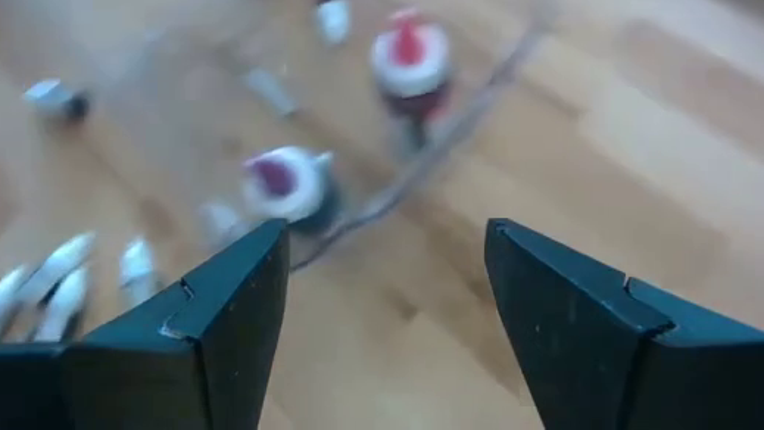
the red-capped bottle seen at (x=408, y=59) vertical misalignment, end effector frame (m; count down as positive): -0.029
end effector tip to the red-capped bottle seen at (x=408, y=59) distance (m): 0.094
